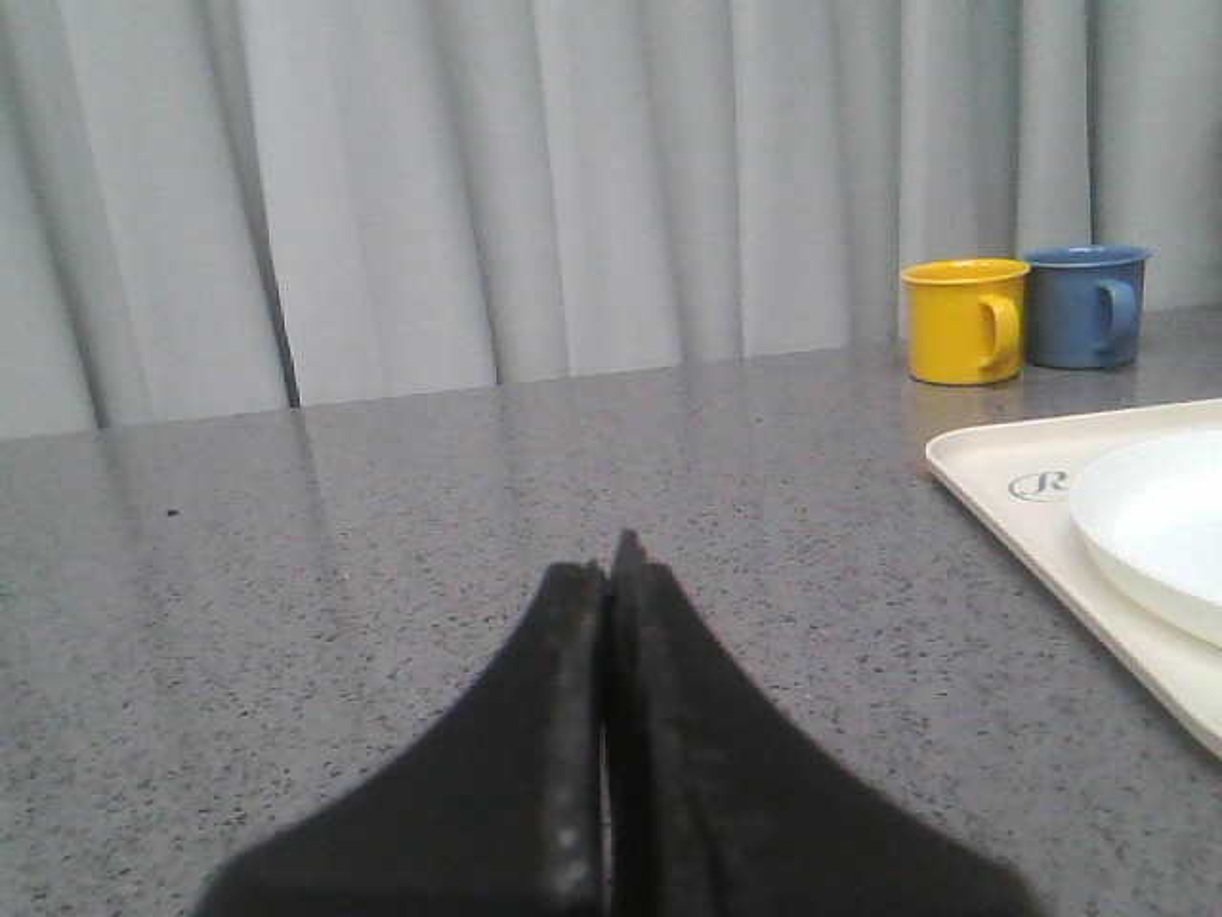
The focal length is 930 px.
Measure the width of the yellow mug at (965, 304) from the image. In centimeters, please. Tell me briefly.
To grasp the yellow mug at (965, 304), the gripper must open about 7.0 cm.
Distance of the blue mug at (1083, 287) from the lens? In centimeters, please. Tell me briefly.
Along the camera's viewing axis, the blue mug at (1083, 287) is 58.3 cm out.
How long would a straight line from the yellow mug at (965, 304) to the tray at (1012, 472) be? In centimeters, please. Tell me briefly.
distance from the yellow mug at (965, 304) to the tray at (1012, 472) is roughly 16.4 cm
